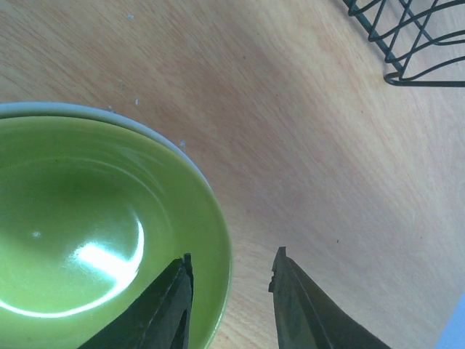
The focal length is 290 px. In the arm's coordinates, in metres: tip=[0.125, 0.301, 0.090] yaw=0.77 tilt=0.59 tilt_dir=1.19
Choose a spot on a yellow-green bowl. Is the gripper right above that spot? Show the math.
Yellow-green bowl: pixel (94, 233)
Where the gripper would land: (182, 226)
Gap right in the image ≈ -0.035 m
Gap up in the image ≈ -0.006 m
Image right, in the arm's axes = (cos(yaw), sin(yaw)) = (cos(0.77), sin(0.77)) = (0.718, 0.696)
Image up, in the arm's axes = (-sin(yaw), cos(yaw)) = (-0.696, 0.718)
Move = gap right × image right + gap up × image up = -0.035 × (0.718, 0.696) + (-0.006) × (-0.696, 0.718) = (-0.021, -0.029) m
New position = tip + move = (0.125, 0.301) + (-0.021, -0.029) = (0.104, 0.272) m
Distance to move = √((-0.021)² + (-0.029)²) = 0.036 m
Lined up (within 0.02 m)? 0.036 ≥ 0.02, so no
